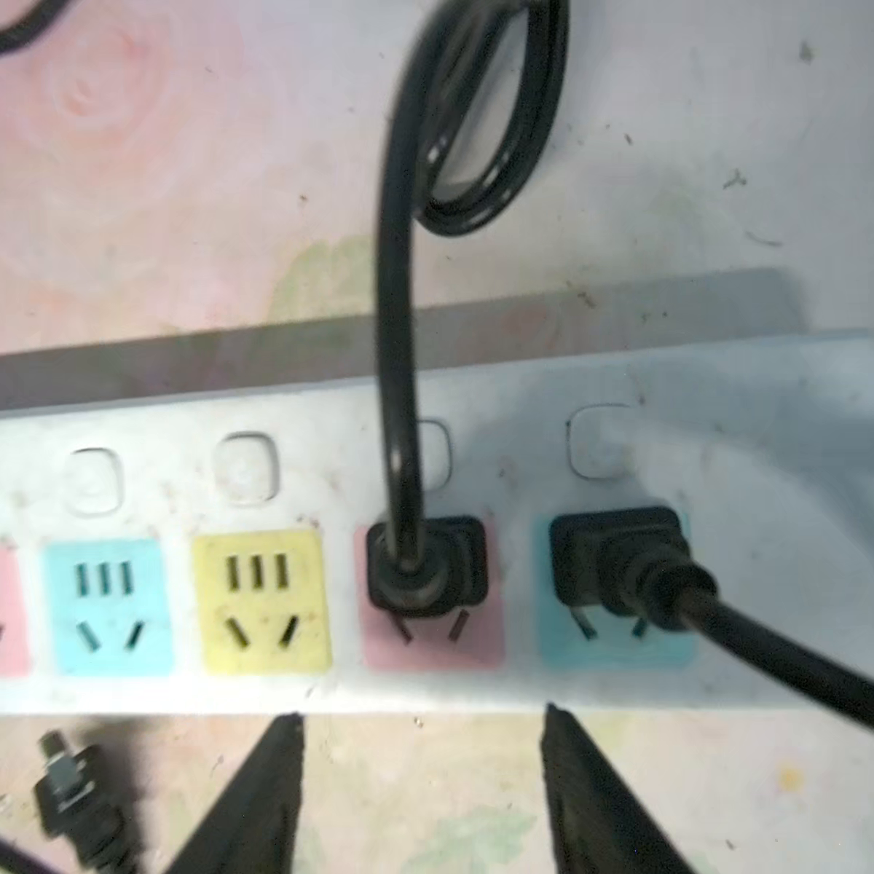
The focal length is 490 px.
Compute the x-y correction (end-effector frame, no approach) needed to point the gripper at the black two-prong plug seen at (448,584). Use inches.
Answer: 0.3 in right; 0.7 in up.
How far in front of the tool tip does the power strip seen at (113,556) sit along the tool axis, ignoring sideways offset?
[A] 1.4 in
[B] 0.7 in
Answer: A
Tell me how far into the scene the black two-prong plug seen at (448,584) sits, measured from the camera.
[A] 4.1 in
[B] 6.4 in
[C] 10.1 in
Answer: A
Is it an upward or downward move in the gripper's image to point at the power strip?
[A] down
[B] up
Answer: B
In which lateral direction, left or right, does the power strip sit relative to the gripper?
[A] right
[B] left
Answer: B
